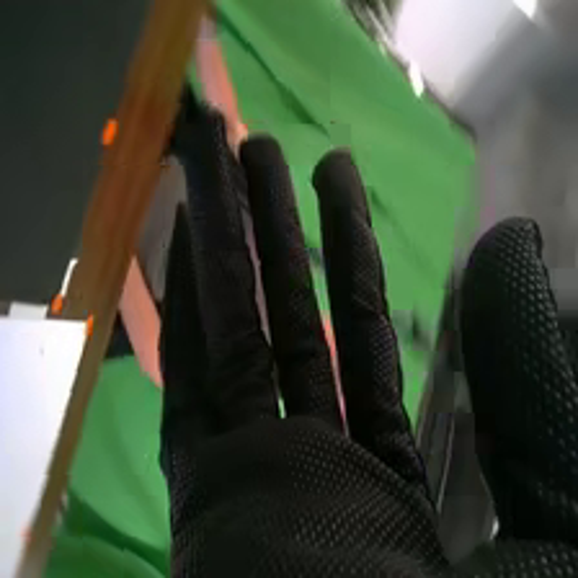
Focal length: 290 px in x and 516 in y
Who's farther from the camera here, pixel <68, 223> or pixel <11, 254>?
It's pixel <68, 223>.

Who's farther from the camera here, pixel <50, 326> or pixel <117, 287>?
It's pixel <117, 287>.

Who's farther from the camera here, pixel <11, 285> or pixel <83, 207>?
It's pixel <83, 207>.

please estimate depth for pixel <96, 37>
Roughly 27.2 cm.

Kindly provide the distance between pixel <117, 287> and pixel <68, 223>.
roughly 14.2 cm

